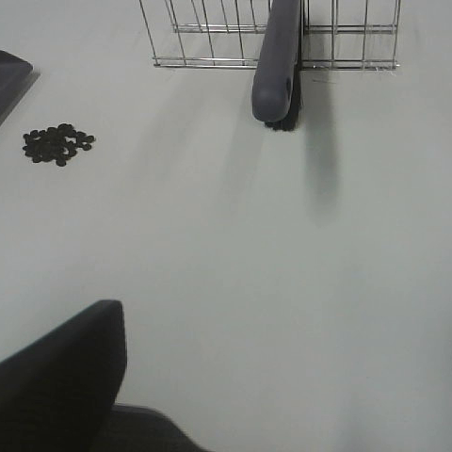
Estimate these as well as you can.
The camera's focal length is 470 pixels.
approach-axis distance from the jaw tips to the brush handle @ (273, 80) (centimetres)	25
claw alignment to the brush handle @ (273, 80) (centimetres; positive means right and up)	[-1, +4]
